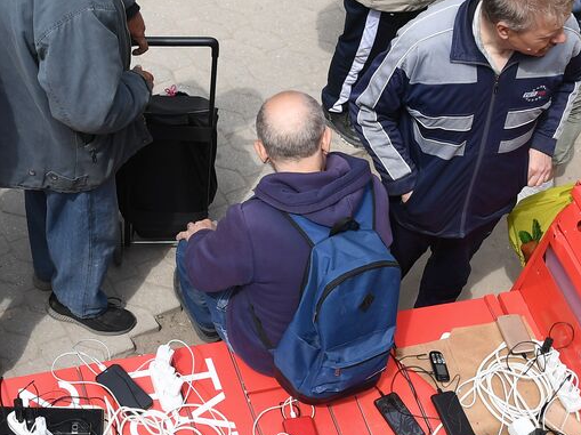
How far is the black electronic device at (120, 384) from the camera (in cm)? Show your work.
Opposite edges: (106, 366), (148, 409)
Actual size ≈ 22.6 cm
Size in pixels = √((148 − 106)² + (409 − 366)²) = 60 px
Focal length ≈ 1000 px
Distance = focal length × actual size / size in pixels = 1000 × 22.6 / 60 = 376.7 cm
